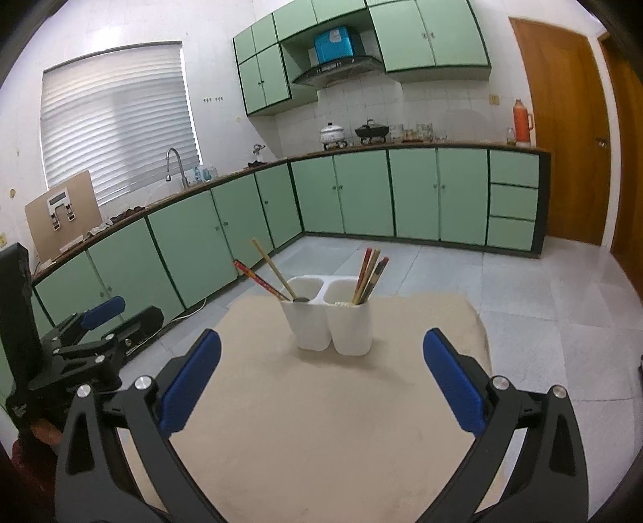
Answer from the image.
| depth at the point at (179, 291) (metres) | 1.41 |
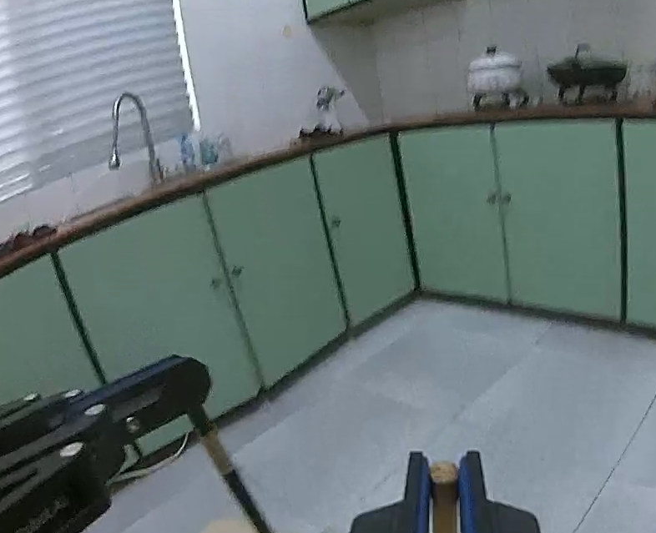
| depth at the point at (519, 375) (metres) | 1.48 |
